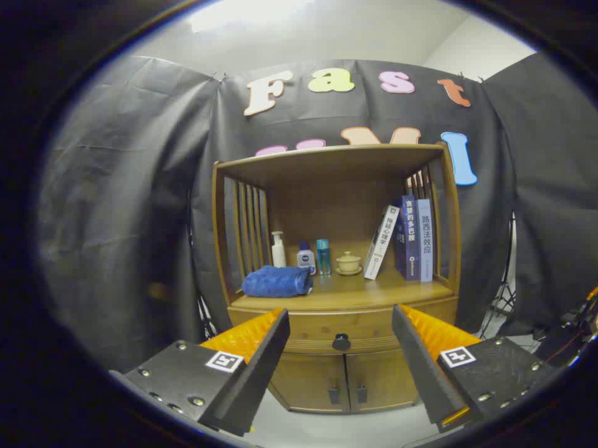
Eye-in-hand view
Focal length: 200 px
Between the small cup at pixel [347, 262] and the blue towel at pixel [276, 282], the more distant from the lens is the small cup.
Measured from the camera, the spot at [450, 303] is 32.2cm away.
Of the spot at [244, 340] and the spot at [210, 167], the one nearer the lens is the spot at [244, 340].
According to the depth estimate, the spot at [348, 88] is 79.8cm from the camera.
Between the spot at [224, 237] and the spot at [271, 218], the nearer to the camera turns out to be the spot at [224, 237].
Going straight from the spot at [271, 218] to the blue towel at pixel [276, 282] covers 36.4cm.
